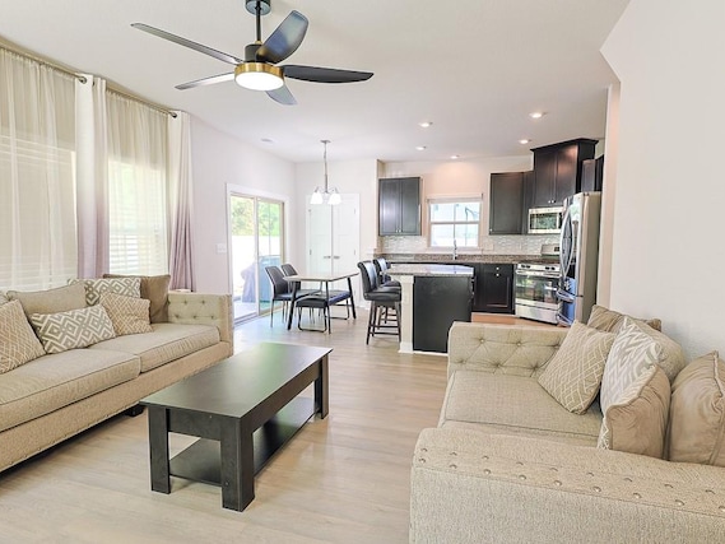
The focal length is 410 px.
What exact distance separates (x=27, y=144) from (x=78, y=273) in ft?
3.51

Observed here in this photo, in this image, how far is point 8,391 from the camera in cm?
198

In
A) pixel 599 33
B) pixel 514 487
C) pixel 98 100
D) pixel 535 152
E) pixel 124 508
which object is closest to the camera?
pixel 514 487

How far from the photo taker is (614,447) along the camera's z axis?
3.58ft

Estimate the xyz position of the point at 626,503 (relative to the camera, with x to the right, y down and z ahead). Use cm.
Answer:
(55, 49, 87)

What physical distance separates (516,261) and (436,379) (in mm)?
3817

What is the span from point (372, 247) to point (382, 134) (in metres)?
2.32

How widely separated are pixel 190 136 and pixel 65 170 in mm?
1609

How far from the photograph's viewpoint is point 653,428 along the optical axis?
1.10 m

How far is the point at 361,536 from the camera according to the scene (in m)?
1.66

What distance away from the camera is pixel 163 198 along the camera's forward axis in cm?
443

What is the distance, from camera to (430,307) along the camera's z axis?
4.28 meters

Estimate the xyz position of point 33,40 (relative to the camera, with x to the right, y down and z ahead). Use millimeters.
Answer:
(-2350, -1657, 2867)

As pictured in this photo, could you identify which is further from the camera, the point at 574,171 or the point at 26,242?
the point at 574,171

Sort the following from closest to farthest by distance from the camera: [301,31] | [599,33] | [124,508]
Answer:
[124,508] < [301,31] < [599,33]

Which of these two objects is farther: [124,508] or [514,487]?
[124,508]

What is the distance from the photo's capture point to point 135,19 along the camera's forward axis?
8.70 feet

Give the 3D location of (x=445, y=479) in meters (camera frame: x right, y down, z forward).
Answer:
(0.19, 0.49, 0.97)

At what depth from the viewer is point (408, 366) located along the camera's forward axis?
3.90 meters

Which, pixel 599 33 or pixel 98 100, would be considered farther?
pixel 98 100

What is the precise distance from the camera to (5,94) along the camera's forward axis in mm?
2930

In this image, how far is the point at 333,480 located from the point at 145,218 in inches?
135

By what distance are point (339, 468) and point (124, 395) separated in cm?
150
